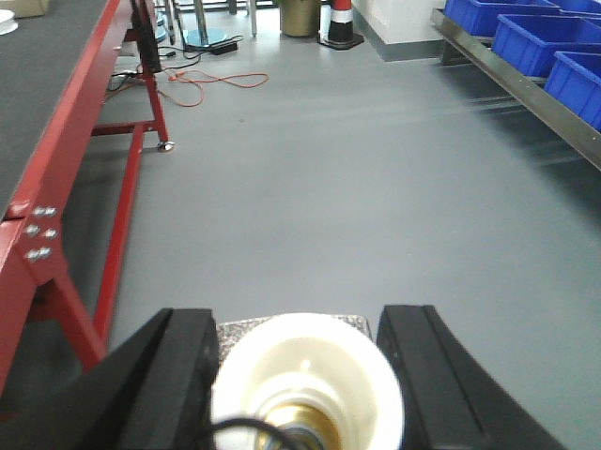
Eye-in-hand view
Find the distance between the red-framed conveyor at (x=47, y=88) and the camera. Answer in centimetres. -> 104.3 cm.
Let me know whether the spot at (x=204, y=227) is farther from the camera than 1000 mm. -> Yes.
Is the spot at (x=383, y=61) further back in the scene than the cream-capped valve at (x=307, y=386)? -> Yes.
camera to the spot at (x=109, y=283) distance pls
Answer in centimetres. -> 144.7 cm.
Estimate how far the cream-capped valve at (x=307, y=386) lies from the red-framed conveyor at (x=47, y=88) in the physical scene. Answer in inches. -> 44.1 in.
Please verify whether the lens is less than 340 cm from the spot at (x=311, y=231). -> Yes.
